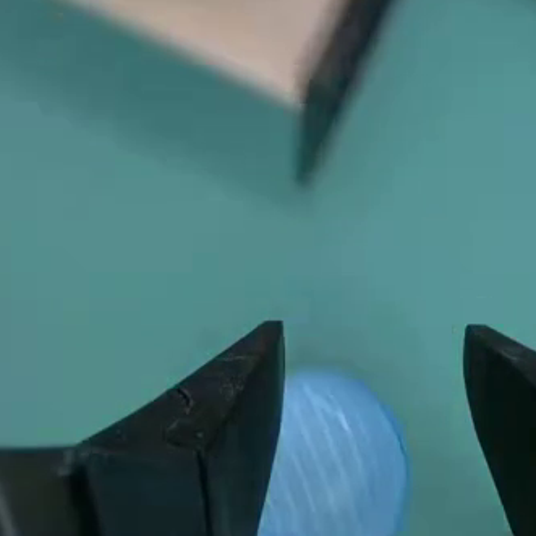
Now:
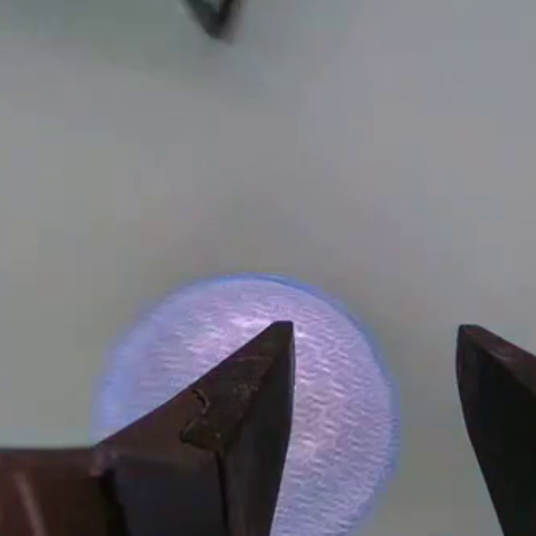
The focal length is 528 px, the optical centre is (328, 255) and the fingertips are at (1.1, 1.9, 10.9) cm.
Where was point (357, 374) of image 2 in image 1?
[376, 441]
